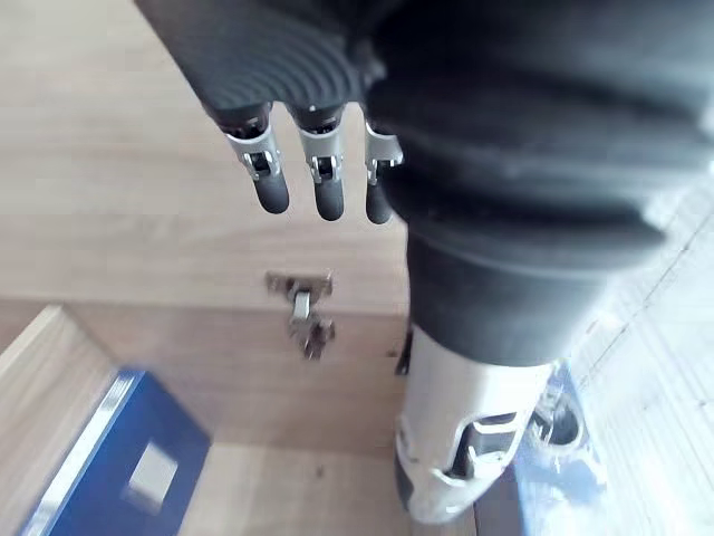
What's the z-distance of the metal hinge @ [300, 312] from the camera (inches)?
approximately 10.8 inches

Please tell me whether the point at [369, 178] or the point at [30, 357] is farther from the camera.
the point at [30, 357]

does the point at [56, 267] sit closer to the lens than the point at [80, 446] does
yes

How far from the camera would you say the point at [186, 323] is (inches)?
approximately 12.7 inches

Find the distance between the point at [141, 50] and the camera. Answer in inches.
approximately 7.5 inches

